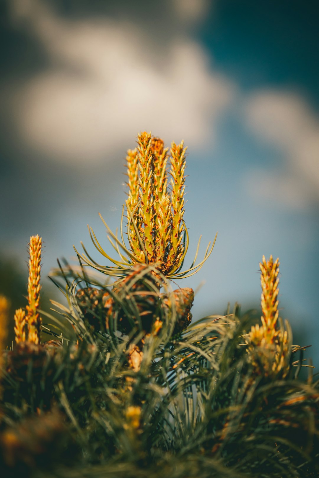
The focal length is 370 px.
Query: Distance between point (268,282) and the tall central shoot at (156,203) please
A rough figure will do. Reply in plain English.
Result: Just about 11 cm.
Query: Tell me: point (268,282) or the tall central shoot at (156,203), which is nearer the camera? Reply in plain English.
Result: The nearer one is point (268,282).
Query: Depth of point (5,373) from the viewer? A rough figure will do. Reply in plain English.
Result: 17 cm, roughly.
